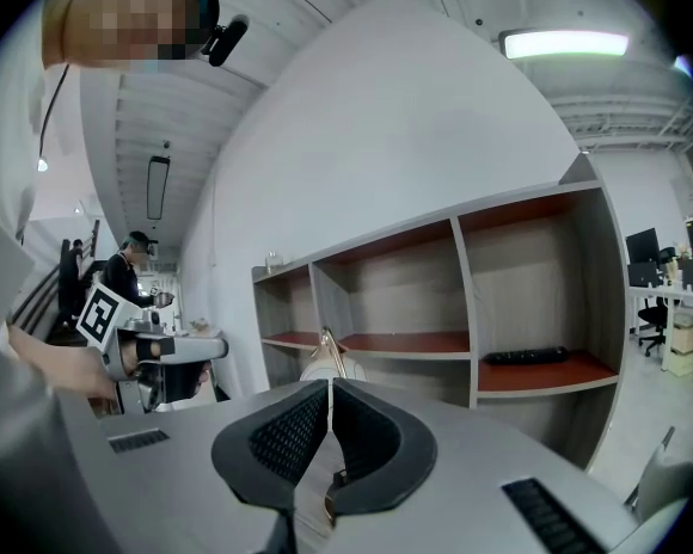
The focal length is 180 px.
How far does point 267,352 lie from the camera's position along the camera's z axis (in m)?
0.591

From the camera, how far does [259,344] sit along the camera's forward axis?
2.880 ft

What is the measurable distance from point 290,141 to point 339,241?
0.606m

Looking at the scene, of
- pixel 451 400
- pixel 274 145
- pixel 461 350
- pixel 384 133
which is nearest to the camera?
pixel 461 350

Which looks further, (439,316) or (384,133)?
(384,133)

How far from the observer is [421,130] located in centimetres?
39.3

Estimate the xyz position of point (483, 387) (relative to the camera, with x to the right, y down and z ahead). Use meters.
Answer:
(0.226, 0.177, 0.226)

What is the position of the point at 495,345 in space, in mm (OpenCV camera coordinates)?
(312, 139, 303)

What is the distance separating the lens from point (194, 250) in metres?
2.038

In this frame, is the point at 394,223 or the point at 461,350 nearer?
the point at 461,350

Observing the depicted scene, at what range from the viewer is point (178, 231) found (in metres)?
2.714

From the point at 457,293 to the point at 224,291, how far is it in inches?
56.95

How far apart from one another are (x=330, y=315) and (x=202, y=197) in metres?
2.613

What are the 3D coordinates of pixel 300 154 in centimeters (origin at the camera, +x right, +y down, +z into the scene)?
(-19.0, -52.4, 67.7)

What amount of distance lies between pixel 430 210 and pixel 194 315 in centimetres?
314.2

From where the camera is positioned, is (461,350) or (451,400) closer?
(461,350)

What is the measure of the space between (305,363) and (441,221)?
0.644 m

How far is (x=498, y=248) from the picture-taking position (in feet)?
1.002

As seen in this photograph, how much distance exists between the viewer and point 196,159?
1511mm

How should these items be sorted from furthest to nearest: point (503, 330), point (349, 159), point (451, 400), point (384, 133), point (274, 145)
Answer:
point (274, 145) > point (349, 159) > point (384, 133) > point (451, 400) > point (503, 330)

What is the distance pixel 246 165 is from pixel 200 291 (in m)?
1.617

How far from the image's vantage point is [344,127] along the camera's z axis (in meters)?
0.539

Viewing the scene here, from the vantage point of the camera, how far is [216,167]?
1.530 metres
